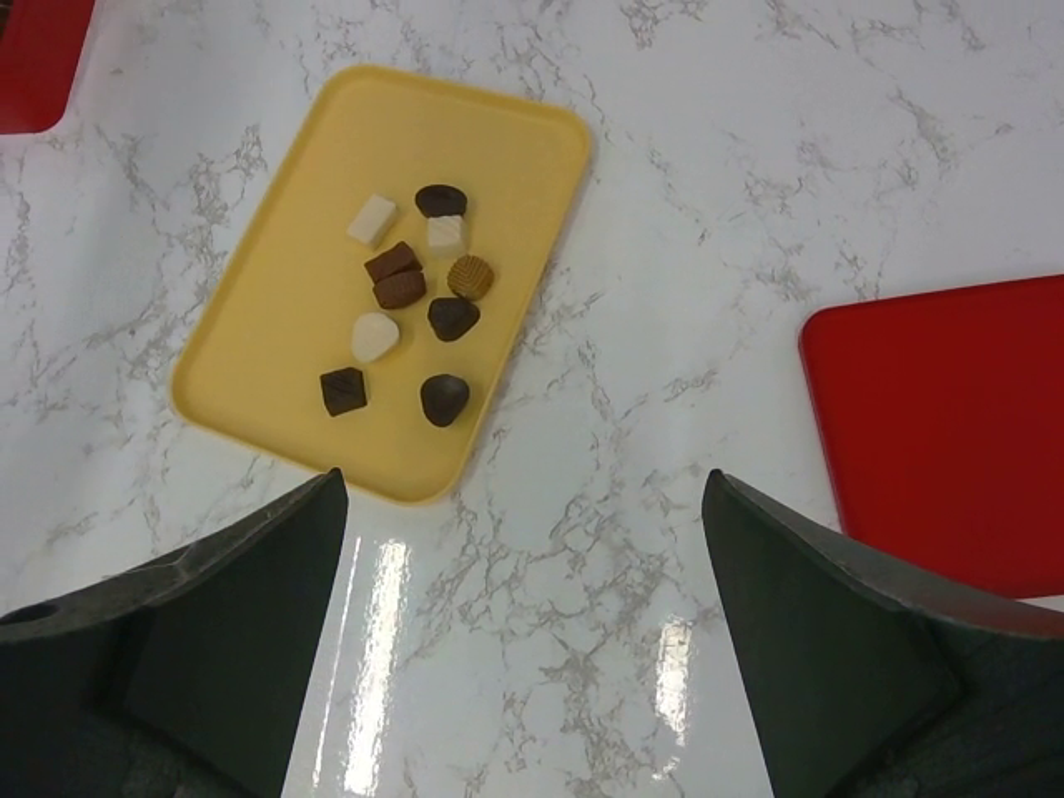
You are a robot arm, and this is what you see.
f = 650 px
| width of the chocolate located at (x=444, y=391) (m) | 0.029 |
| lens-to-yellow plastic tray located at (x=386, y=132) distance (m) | 0.497 |
